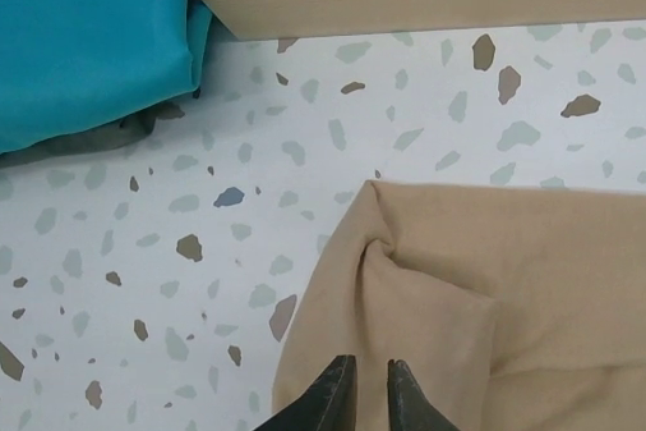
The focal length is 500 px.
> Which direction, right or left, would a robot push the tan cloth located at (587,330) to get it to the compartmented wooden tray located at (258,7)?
left
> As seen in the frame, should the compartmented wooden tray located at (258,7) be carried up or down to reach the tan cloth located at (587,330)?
down
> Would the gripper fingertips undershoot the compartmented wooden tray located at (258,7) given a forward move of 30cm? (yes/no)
no
